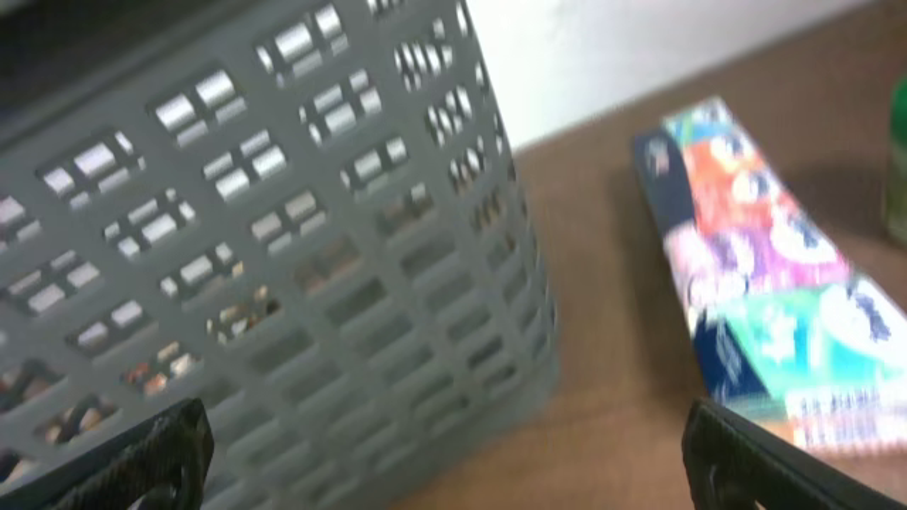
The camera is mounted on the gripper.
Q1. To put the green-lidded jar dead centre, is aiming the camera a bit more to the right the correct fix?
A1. yes

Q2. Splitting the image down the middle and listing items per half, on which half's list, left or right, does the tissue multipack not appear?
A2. left

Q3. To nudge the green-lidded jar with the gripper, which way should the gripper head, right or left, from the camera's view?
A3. right

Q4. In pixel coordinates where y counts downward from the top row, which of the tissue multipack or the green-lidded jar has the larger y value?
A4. the tissue multipack

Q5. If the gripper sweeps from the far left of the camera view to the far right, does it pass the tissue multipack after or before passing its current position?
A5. after

